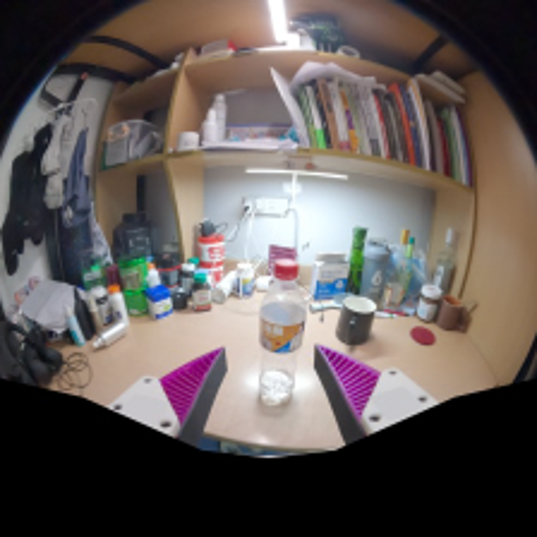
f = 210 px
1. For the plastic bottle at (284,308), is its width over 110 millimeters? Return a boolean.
False
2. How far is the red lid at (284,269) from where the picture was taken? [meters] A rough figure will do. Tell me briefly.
Relative to the camera, the red lid at (284,269) sits at a depth of 0.26 meters.
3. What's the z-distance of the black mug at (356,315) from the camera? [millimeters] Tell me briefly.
Along the camera's viewing axis, the black mug at (356,315) is 465 millimeters out.
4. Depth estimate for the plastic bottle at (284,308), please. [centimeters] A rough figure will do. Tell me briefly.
The plastic bottle at (284,308) has a depth from the camera of 26 centimeters.
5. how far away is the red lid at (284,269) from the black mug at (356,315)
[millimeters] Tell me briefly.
Going straight from the black mug at (356,315) to the red lid at (284,269) covers 300 millimeters.
